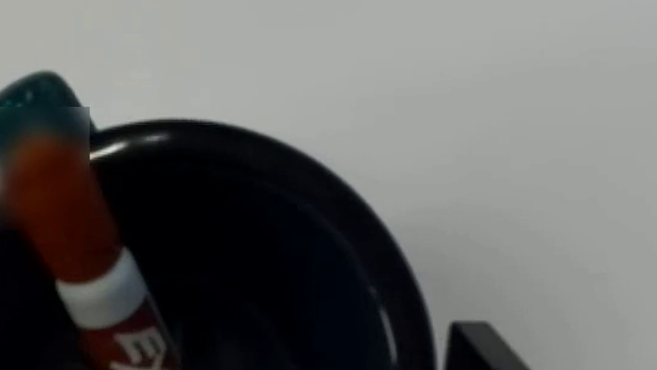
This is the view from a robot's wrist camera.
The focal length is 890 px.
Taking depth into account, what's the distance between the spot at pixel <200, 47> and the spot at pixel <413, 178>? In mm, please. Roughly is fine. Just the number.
80

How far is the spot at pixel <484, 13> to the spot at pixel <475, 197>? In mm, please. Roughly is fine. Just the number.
64

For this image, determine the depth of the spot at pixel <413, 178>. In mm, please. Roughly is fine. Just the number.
291

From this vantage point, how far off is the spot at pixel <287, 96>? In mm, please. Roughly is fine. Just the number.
292

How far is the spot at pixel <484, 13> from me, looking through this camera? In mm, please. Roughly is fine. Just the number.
314

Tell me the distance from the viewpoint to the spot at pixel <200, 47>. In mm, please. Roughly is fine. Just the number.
291

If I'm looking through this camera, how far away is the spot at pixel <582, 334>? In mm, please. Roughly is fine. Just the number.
285

